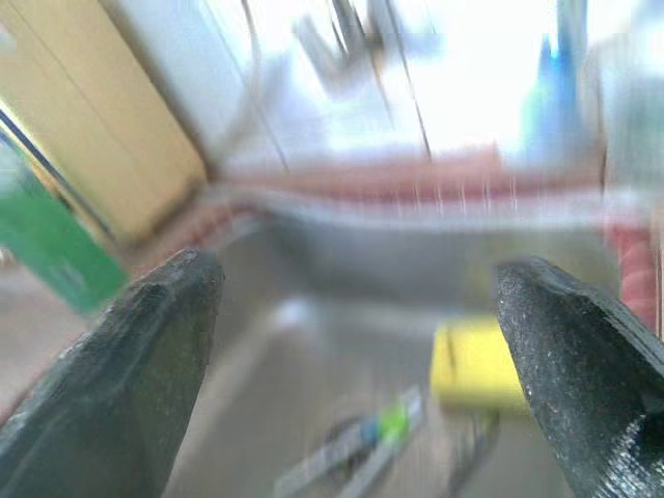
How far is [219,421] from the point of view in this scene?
436 mm

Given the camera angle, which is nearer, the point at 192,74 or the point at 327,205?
the point at 327,205

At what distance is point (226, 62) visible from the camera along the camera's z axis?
444mm

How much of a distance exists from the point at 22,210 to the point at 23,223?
12 millimetres

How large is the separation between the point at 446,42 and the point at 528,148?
0.361 ft

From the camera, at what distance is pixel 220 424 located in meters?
0.43

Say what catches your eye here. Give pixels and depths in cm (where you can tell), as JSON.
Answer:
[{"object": "green toothbrush", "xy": [393, 423], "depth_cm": 36.8}, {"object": "sponge", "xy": [477, 362]}]

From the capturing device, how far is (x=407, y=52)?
34.0 centimetres

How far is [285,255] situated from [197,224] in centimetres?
10.7

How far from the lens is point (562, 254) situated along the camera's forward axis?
10.50 inches

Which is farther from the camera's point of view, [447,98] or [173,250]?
[173,250]

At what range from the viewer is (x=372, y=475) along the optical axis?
1.127ft

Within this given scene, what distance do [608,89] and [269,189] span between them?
33.0cm

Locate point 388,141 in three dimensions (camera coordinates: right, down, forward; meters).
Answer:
(0.055, -0.103, 0.407)

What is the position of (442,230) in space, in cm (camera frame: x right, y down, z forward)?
(8.5, -1.2, 32.2)

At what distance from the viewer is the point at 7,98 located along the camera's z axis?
0.38 m

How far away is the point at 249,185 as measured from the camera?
1.617 feet

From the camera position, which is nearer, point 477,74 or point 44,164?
point 477,74
